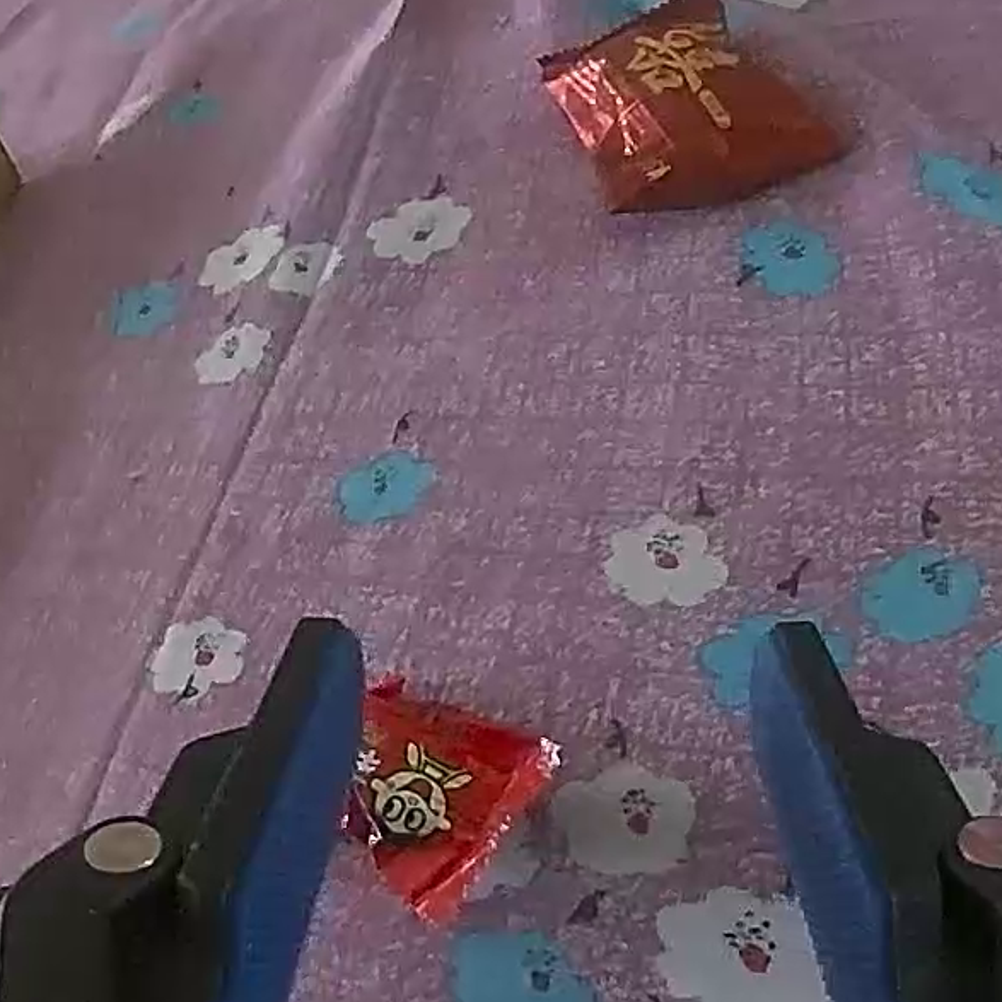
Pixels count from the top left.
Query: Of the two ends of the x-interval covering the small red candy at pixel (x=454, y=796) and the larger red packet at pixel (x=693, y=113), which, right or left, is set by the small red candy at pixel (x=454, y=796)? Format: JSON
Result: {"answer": "left"}
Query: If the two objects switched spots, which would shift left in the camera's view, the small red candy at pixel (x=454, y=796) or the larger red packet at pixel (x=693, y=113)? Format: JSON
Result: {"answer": "the larger red packet"}
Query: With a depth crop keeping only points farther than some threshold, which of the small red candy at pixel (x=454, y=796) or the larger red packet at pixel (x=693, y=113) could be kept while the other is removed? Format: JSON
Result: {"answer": "the larger red packet"}
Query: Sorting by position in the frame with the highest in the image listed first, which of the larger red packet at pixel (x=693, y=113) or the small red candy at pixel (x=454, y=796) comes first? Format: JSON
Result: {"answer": "the larger red packet"}
